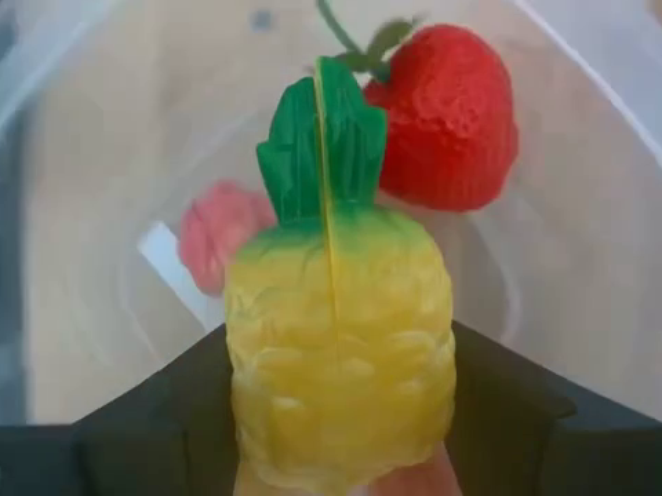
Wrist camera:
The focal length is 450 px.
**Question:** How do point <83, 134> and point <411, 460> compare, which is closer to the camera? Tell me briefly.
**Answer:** The closer one is point <411, 460>.

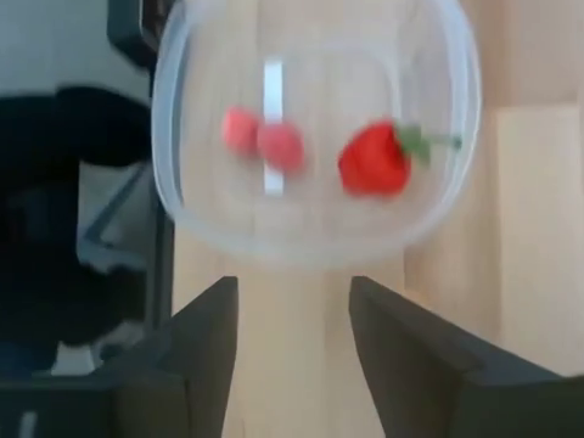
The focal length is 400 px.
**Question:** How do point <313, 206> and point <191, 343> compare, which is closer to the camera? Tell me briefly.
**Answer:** The closer one is point <191, 343>.

